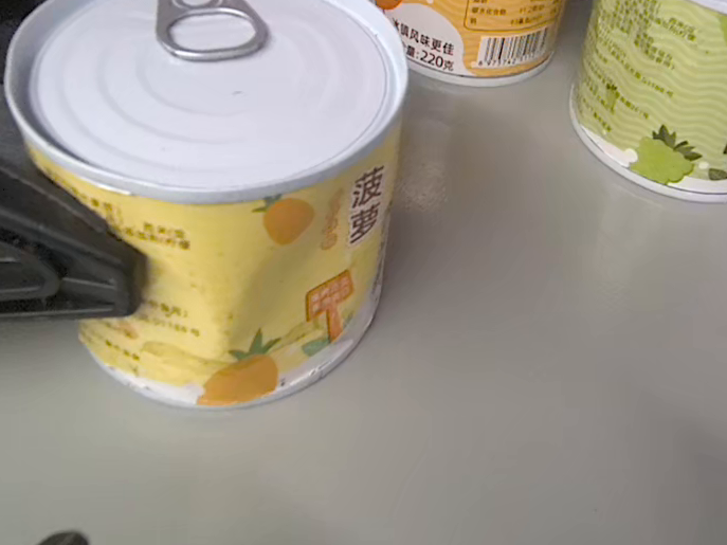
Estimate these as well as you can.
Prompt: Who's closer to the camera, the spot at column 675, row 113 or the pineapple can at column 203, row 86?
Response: The pineapple can at column 203, row 86

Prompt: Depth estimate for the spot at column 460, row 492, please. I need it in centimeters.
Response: 15.5 cm

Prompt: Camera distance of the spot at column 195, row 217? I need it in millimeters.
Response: 125 mm

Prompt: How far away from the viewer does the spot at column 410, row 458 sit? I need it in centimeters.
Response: 15.9 cm

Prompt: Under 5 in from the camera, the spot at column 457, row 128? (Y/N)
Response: N

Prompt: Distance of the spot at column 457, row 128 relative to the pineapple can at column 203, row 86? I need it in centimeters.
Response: 11.2 cm

